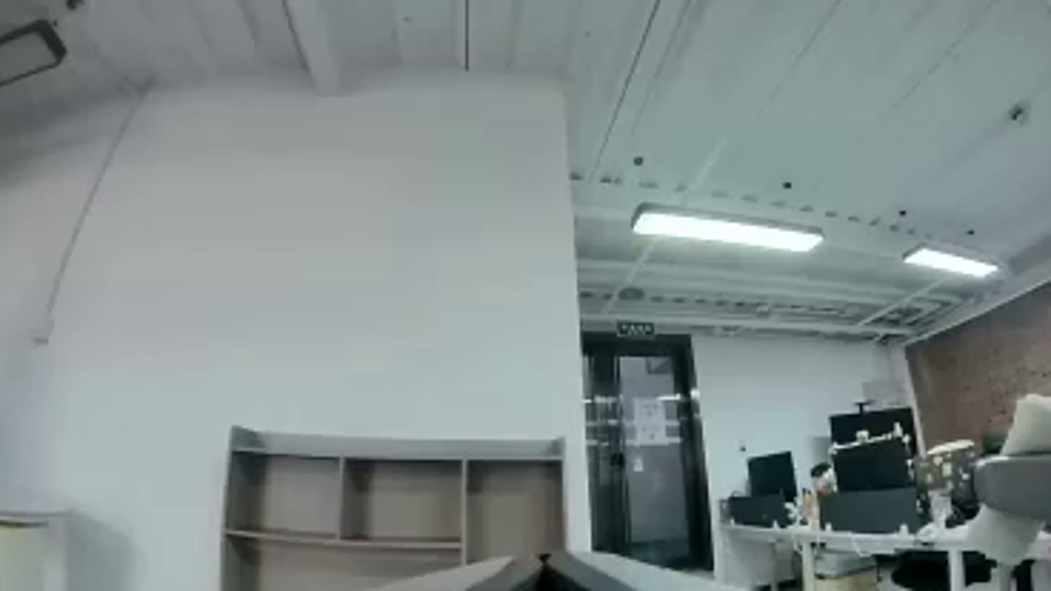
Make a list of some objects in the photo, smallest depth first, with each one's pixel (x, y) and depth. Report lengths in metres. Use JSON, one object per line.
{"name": "black computer monitor", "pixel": [886, 461], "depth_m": 2.082}
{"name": "ceiling light", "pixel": [649, 221], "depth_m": 2.134}
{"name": "black computer monitor", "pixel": [766, 475], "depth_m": 3.329}
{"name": "black computer monitor", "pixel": [878, 423], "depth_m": 3.904}
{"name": "black glass door", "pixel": [649, 503], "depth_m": 4.062}

